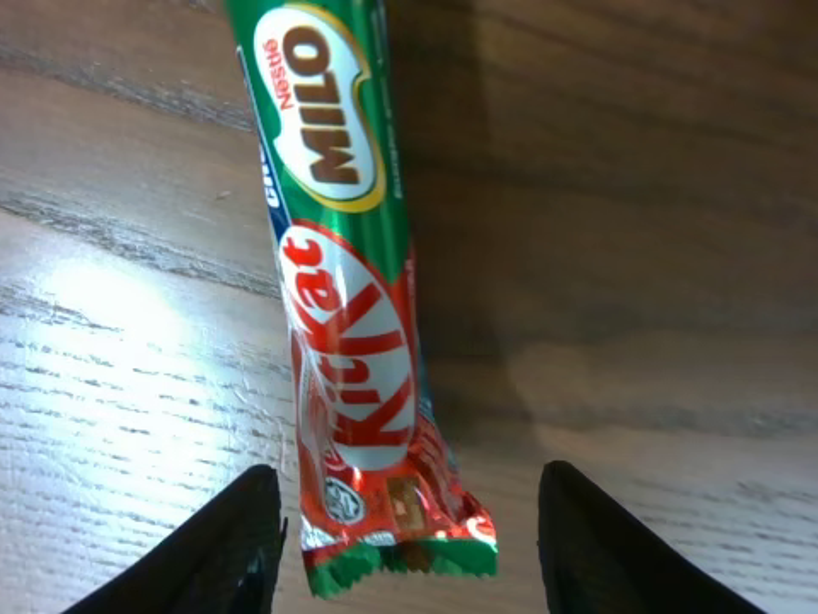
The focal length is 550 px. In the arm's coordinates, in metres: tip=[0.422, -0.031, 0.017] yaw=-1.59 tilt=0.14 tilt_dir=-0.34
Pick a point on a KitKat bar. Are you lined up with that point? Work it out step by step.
KitKat bar: at (394, 517)
Where the gripper would land: (401, 505)
Error right in the image: about -0.002 m
Error up in the image: about -0.003 m
Image right, in the arm's axes = (cos(yaw), sin(yaw)) = (cos(-1.59), sin(-1.59)) = (-0.019, -1.000)
Image up, in the arm's axes = (-sin(yaw), cos(yaw)) = (1.000, -0.019)
Move = error right * image right + error up * image up = -0.002 * (-0.019, -1.000) + (-0.003) * (1.000, -0.019) = (-0.003, 0.002) m
Target = tip + move = (0.422, -0.031) + (-0.003, 0.002) = (0.419, -0.029) m
Distance to move = sqrt((-0.003)^2 + 0.002^2) = 0.004 m
Lined up (within 0.02 m)? 0.004 < 0.02, so yes
